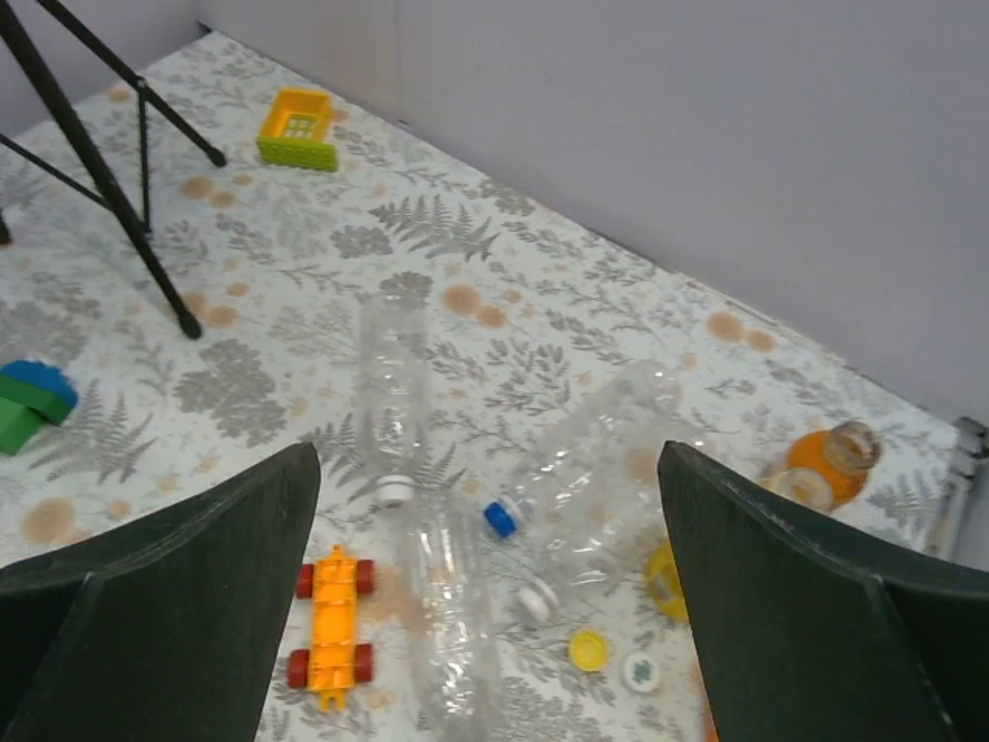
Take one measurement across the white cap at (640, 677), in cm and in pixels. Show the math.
Actual size ≈ 2.9 cm
Edge pixels: (640, 653), (640, 693)
Size in pixels = 693 - 653 = 40 px
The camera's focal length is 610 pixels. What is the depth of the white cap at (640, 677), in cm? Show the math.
Distance from the camera = focal length · actual size / size in pixels = 610 · 2.9 / 40 = 44.2 cm
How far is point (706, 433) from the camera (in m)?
0.594
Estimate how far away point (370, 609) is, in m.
0.490
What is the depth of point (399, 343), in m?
0.625
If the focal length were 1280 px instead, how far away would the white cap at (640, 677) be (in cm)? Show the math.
Distance from the camera = focal length · actual size / size in pixels = 1280 · 2.9 / 40 = 92.8 cm
